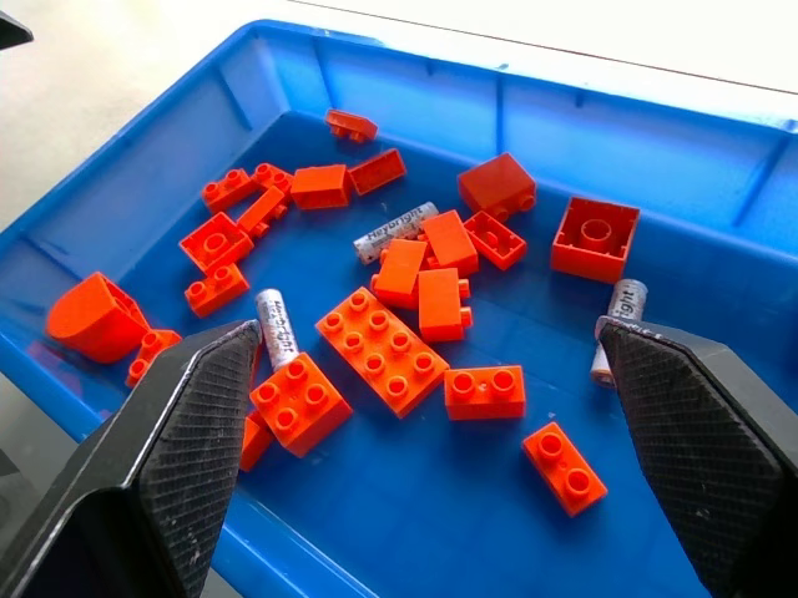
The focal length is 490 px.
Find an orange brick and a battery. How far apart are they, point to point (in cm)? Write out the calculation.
Orange brick: at (369, 336), depth ≈ 21.1 cm
Battery: at (405, 227), depth ≈ 24.2 cm
Difference in the image plane ≈ 5.4 cm
Depth difference = 24.2 - 21.1 = 3.1 cm
Straight-line distance = √(difference in the image plane² + depth difference²) = √(5.4² + 3.1²) = 6.2 cm
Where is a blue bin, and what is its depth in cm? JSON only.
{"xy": [419, 505], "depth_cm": 18.3}
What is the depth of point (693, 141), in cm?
19.7
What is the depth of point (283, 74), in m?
0.305
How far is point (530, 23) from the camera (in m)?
0.333
